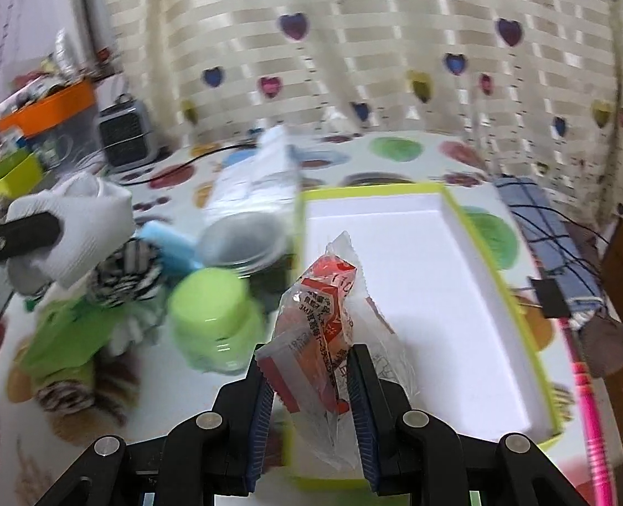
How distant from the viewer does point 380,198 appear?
1.157 ft

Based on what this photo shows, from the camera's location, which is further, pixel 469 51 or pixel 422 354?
pixel 469 51

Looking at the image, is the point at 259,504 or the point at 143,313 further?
the point at 143,313

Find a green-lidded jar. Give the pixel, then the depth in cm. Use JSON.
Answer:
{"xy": [212, 319], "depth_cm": 19.0}

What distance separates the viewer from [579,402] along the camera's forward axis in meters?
0.165

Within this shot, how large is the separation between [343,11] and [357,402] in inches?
26.69

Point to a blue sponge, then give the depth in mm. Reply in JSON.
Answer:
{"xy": [171, 241], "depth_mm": 291}

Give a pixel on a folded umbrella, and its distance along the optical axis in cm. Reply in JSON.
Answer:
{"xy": [547, 247], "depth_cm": 54.9}

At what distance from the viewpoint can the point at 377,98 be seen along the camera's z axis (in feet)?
2.141

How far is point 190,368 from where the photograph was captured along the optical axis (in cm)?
23.2

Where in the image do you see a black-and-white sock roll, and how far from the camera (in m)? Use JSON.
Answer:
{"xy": [127, 274], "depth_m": 0.224}

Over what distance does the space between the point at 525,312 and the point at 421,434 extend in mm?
228

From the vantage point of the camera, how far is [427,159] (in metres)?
0.462

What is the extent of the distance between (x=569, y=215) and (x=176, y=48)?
38.77 inches

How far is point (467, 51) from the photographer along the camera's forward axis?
528mm

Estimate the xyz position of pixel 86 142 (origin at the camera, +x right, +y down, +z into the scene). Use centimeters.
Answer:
(-61.0, -31.1, 74.6)

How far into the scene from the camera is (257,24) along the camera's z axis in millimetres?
581

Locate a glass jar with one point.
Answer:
(242,241)

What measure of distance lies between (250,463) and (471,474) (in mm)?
51

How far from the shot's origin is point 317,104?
69.5cm

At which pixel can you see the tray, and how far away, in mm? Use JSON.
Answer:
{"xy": [420, 252], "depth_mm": 307}

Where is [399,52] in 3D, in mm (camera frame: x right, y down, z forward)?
(178, -408, 589)
